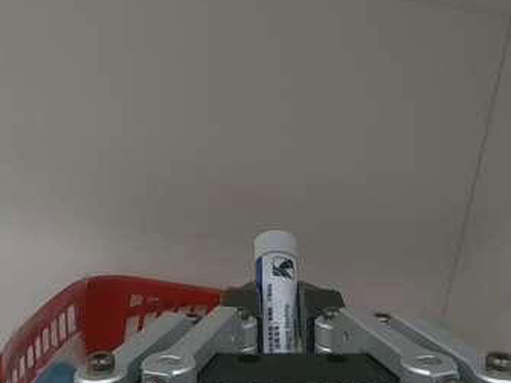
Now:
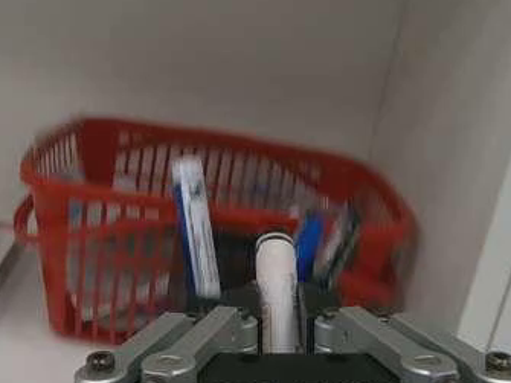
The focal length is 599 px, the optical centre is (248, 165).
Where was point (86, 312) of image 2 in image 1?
out of view
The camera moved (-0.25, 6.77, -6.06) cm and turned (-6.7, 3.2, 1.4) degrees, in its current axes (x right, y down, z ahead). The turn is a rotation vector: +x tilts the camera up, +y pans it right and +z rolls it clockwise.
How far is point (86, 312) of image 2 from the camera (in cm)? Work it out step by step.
Match in image 1: out of view, so can't triangulate
Estimated depth ≈ 37.4 cm
